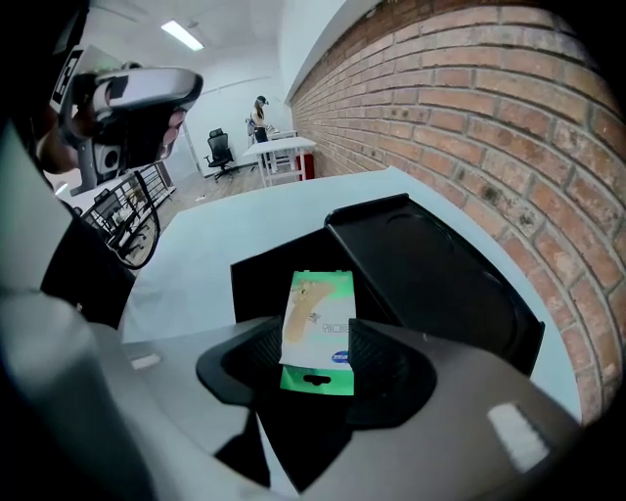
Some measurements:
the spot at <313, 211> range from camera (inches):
12.3
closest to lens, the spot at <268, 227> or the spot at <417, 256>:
spot at <417, 256>
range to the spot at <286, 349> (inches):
4.5
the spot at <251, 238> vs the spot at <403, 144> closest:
spot at <251, 238>
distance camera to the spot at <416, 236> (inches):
5.8
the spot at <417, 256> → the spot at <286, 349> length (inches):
5.9
